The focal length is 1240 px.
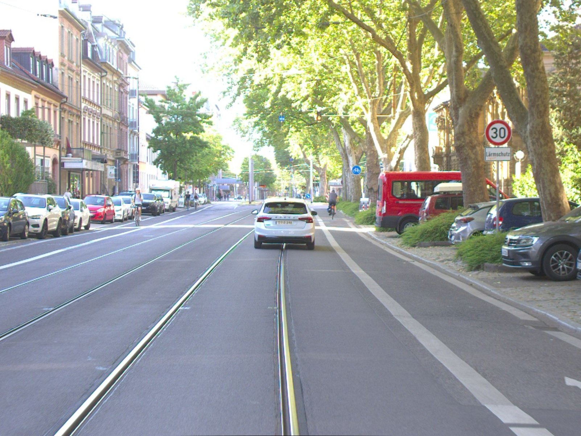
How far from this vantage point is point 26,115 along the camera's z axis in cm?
6941

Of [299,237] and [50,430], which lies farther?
[299,237]

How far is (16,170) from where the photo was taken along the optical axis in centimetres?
6614

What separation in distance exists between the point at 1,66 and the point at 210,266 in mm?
43725

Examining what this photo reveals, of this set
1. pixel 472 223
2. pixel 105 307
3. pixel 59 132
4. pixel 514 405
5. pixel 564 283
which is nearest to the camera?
pixel 514 405

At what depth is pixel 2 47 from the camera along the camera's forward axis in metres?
71.8

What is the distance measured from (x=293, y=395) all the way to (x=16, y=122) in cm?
6190

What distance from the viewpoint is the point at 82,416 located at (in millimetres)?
8681

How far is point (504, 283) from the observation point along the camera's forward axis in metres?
23.6

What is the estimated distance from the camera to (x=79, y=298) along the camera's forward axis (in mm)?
18209

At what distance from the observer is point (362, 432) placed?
27.0 feet

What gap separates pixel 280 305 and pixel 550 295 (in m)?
5.89

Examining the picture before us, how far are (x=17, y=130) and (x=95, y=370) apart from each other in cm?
5763

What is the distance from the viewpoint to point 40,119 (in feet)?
228

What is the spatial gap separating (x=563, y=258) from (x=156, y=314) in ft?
33.6

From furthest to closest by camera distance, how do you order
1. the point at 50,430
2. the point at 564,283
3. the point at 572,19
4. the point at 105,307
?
the point at 572,19
the point at 564,283
the point at 105,307
the point at 50,430

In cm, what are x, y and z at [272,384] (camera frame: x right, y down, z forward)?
(-14, 135, 1015)

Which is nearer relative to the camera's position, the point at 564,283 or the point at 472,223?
the point at 564,283

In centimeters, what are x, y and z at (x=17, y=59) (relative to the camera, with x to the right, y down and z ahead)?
(-1596, -924, 7265)

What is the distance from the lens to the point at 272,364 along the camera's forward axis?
11287 millimetres

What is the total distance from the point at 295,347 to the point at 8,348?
288cm

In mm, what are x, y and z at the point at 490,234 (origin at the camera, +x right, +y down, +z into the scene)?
(4509, 371, 28127)

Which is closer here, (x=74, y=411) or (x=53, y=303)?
(x=74, y=411)
